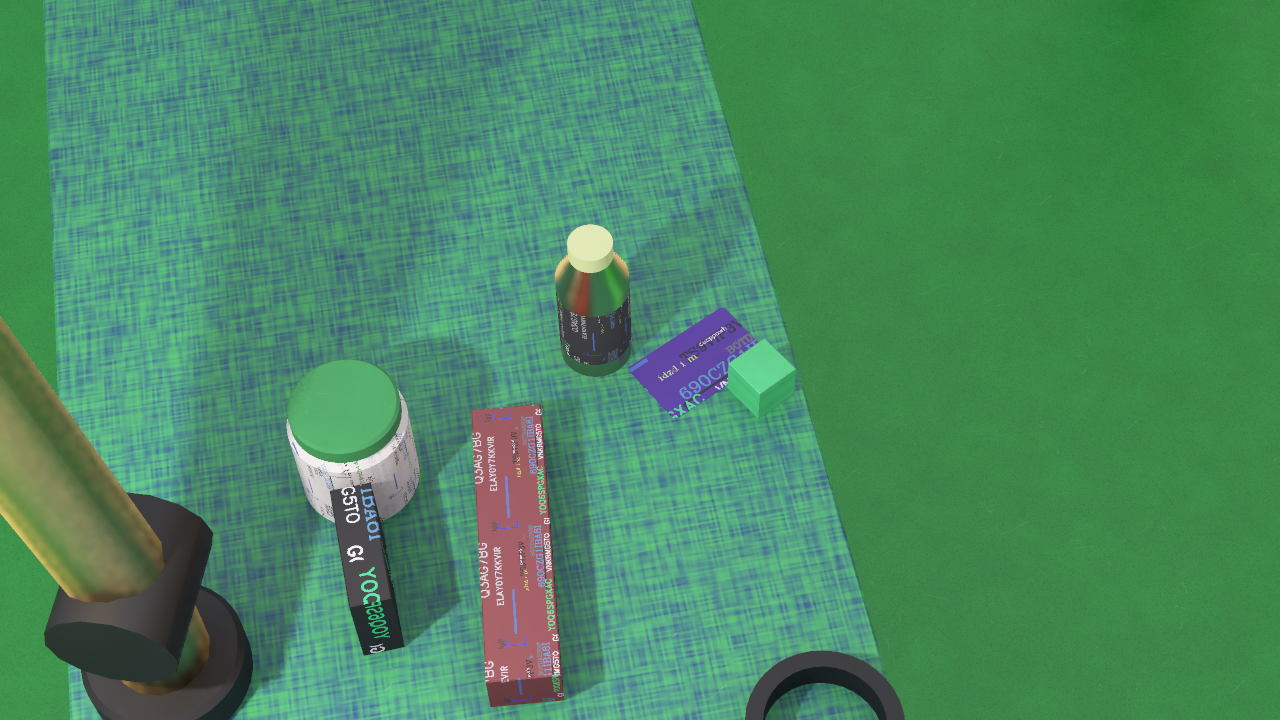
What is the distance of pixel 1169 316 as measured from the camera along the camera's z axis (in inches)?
87.79

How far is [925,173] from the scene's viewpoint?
2349 mm

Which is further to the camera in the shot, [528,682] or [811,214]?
[811,214]

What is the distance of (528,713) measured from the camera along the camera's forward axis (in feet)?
4.099

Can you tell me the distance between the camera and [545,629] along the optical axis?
4.068ft

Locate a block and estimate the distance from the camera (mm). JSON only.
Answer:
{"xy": [761, 378], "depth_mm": 1348}

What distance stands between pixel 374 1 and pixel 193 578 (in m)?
0.599

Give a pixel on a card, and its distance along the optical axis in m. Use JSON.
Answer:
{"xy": [693, 362], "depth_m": 1.394}

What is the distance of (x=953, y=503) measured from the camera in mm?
2101

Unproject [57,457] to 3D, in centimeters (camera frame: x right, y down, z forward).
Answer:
(-29.9, 5.0, 102.2)

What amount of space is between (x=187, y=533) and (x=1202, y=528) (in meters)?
1.253

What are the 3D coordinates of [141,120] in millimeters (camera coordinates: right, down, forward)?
(-382, -184, 1527)

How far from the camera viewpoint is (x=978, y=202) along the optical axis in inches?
91.50

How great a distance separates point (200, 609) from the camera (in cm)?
125.5

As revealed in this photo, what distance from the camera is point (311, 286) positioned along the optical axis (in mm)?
1437

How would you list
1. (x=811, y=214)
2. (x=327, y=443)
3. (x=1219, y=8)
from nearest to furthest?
1. (x=327, y=443)
2. (x=811, y=214)
3. (x=1219, y=8)

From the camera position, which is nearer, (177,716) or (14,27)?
(177,716)

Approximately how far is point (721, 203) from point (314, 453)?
38.5cm

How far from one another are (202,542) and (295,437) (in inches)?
4.39
